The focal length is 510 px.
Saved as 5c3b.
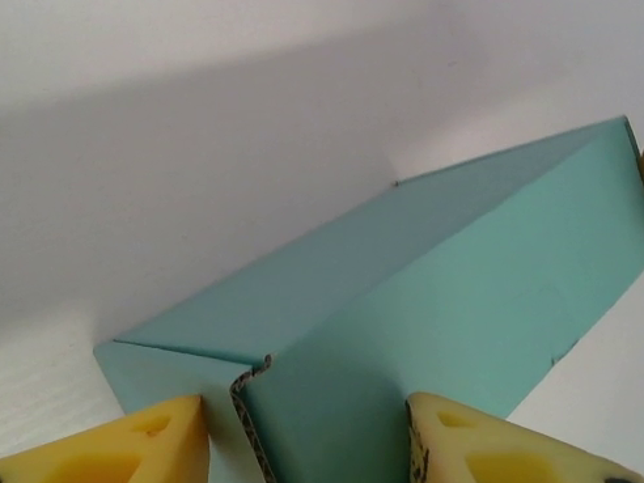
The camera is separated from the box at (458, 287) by 10.9 cm.
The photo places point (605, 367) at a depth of 32.2 cm.
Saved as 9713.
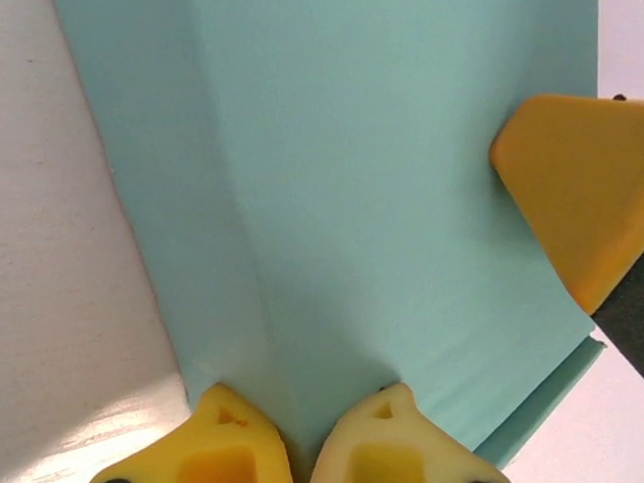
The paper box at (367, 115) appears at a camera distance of 7.5 cm.
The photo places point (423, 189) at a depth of 8.8 cm.
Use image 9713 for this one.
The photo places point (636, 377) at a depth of 31.3 cm.
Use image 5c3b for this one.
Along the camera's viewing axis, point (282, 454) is 7.8 cm out.
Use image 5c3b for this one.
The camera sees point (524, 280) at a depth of 12.4 cm.
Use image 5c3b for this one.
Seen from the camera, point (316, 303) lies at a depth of 10.2 cm.
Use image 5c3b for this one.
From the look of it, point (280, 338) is 8.7 cm from the camera.
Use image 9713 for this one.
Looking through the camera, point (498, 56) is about 9.5 cm away.
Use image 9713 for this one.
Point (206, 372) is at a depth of 9.2 cm.
